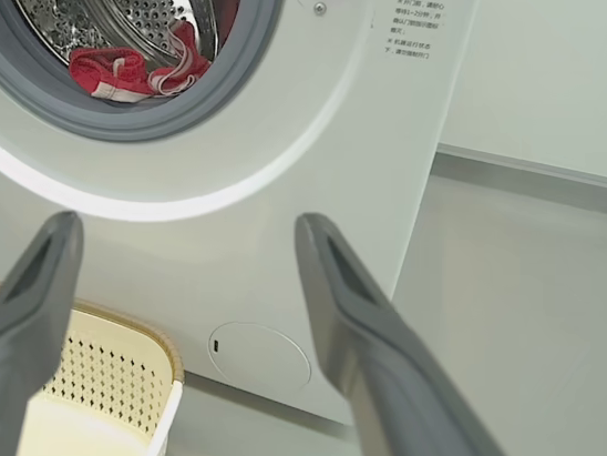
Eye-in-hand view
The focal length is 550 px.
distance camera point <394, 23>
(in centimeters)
approx. 35.0 centimeters
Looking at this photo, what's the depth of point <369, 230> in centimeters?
approx. 44.3 centimeters
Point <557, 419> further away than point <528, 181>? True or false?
false
